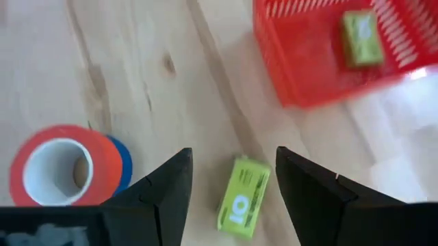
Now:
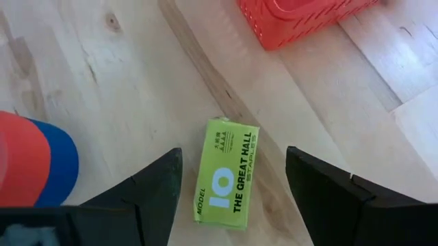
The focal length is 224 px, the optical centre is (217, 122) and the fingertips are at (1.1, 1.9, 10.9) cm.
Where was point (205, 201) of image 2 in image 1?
[226, 217]
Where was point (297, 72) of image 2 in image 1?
[303, 129]
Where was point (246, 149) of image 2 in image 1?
[259, 185]
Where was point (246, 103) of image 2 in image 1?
[261, 145]
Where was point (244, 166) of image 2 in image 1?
[256, 197]
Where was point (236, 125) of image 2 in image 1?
[255, 166]
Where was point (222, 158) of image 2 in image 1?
[242, 189]
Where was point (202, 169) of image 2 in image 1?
[227, 194]
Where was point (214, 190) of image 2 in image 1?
[233, 210]
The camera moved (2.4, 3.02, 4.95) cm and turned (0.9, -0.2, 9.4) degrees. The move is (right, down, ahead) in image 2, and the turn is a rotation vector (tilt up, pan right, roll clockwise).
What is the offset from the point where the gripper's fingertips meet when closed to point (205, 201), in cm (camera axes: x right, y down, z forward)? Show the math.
Match in image 1: (226, 217)
Lens distortion: small
With the camera's turn undone = (226, 217) rotated by (-0.9, 0.2, -9.4) degrees = (243, 218)
Shift in x = 243 − 205 = 38 px
Pixels from centre = 243 − 217 = 26 px
Depth = (focal length × move right − pixels from centre × move ahead) / shift = (224 × 2.4 − 26 × 4.95) / 38 = (537.6 − 128.7) / 38 = 408.9 / 38 = 10.8 cm
Right of the camera = (x − centre x) × depth / focal length = (205 − 217) × 10.8 / 224 = -0.6 cm
Down from the camera = (y − centre y) × depth / focal length = (201 − 122) × 10.8 / 224 = 3.8 cm
Offset = (right, down, depth) − fingertips = (-0.6, 3.8, 10.8) − (1.1, 1.9, 10.9) = (-1.7, 1.9, -0.1) cm
Between the fingers? no
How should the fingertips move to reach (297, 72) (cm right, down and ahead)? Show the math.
Match in image 1: (303, 129)
Lens distortion: small
With the camera's turn undone = (303, 129) rotated by (-0.9, 0.2, -9.4) degrees = (304, 118)
Shift in y = 118 − 72 = 46 px
Pixels from centre = 118 − 122 = -4 px
Depth = (focal length × move down − pixels from centre × move ahead) / shift = (224 × 3.02 − (-4) × 4.95) / 46 = (676.48 − (-19.8)) / 46 = 696.28 / 46 = 15.1 cm
Right of the camera = (x − centre x) × depth / focal length = (297 − 217) × 15.1 / 224 = 5.4 cm
Down from the camera = (y − centre y) × depth / focal length = (72 − 122) × 15.1 / 224 = -3.4 cm
Offset = (right, down, depth) − fingertips = (5.4, -3.4, 15.1) − (1.1, 1.9, 10.9) = (4.3, -5.3, 4.2) cm
Between the fingers? no
